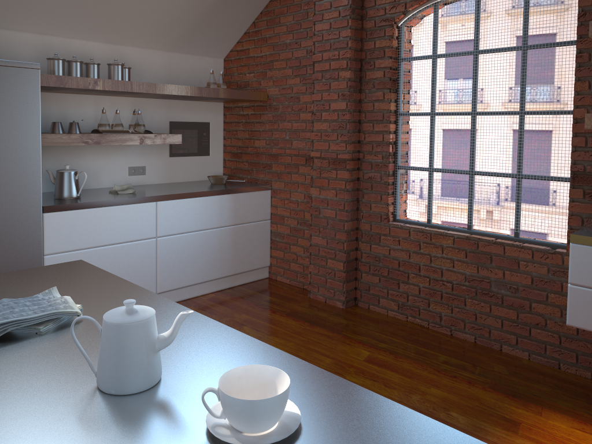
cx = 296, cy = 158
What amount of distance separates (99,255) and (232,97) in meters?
1.67

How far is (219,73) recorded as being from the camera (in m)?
5.06

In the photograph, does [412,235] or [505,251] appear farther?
[412,235]

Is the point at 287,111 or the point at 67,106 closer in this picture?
the point at 67,106

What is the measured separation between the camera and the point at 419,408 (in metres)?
2.54

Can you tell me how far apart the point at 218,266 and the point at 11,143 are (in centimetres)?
189

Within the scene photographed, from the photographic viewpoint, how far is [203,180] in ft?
16.3

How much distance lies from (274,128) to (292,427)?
388cm

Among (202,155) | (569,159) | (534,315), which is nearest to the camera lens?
(534,315)

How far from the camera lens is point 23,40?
12.4 ft

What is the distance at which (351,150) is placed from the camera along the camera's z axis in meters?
3.88

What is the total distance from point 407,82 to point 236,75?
1.81 m

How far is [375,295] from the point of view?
153 inches

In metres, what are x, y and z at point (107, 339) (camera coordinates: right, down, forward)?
(-0.34, 0.33, 0.92)

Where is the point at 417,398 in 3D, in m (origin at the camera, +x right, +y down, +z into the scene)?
(0.63, 1.24, 2.63)

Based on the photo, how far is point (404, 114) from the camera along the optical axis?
12.3 feet

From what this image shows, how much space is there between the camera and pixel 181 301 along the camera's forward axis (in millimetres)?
4042

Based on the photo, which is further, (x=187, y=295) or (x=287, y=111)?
(x=287, y=111)

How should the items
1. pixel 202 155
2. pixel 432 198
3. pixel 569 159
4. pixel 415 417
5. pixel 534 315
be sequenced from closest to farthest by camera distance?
pixel 415 417 → pixel 534 315 → pixel 432 198 → pixel 202 155 → pixel 569 159

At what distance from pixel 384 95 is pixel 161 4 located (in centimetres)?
193

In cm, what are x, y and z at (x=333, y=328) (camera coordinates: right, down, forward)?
(26, 119, 354)

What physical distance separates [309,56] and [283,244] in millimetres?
1673

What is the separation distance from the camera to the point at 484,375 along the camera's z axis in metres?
2.89
